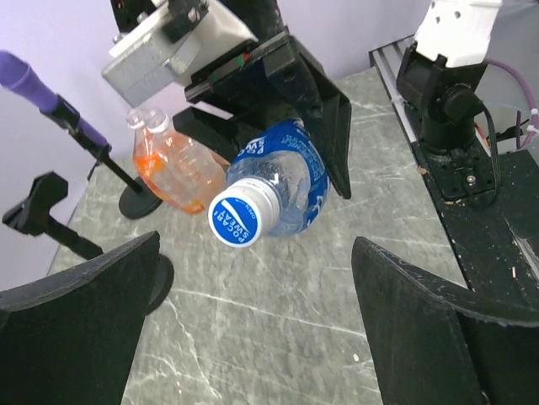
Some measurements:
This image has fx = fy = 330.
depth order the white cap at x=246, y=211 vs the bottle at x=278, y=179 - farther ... The bottle
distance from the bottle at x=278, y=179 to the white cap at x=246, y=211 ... 3.9 cm
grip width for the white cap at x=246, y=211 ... 3.8 cm
